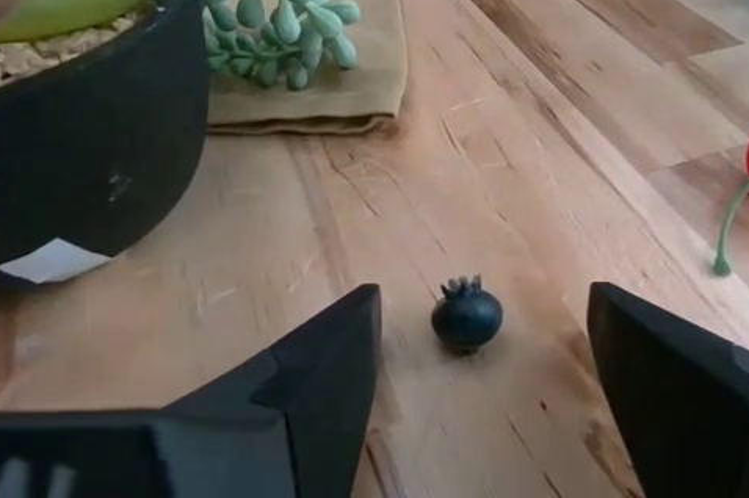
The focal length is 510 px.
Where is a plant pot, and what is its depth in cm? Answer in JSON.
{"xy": [60, 138], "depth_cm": 8.8}
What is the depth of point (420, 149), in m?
0.158
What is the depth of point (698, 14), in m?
0.220
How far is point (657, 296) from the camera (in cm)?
12.1
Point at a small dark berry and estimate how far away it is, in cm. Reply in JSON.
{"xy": [467, 315], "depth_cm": 10.7}
